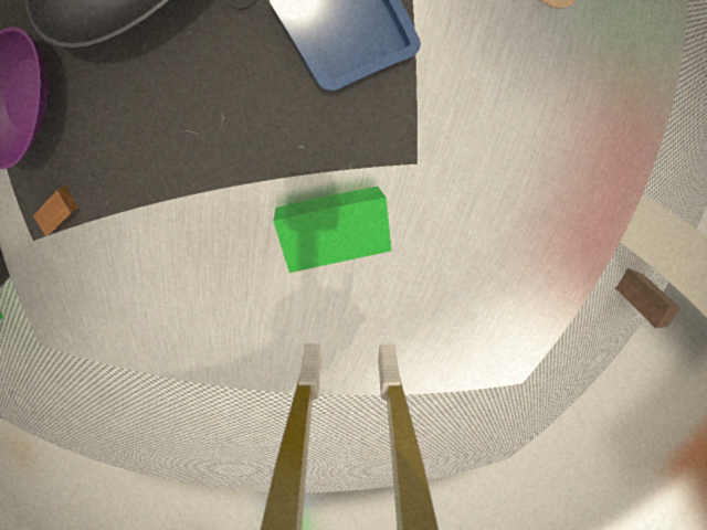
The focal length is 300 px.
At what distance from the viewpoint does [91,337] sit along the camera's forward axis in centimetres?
28.3

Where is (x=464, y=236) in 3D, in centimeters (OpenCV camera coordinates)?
(11.2, -2.8, 29.0)

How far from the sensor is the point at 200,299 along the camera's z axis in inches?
11.05

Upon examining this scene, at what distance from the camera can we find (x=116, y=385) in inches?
63.82

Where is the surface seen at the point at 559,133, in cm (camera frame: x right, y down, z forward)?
(21.1, -13.5, 24.0)

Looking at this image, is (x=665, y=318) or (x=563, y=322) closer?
(x=563, y=322)

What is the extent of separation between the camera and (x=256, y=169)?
0.223m

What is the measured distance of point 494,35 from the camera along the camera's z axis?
18.4 cm

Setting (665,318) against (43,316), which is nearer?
(43,316)

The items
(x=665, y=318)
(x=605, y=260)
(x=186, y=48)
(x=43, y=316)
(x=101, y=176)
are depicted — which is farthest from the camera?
(x=665, y=318)

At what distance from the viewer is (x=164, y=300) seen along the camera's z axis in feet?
0.898

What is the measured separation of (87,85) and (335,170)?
0.233 m

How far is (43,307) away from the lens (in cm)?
24.5

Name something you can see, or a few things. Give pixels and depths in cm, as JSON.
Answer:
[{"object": "tray", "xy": [348, 36], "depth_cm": 17.5}, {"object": "block", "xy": [334, 229], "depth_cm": 23.3}]

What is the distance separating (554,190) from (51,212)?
51.8 cm

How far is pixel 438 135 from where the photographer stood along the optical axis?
230mm

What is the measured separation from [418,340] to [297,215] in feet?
0.754

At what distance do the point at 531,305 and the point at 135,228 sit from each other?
1.587 ft
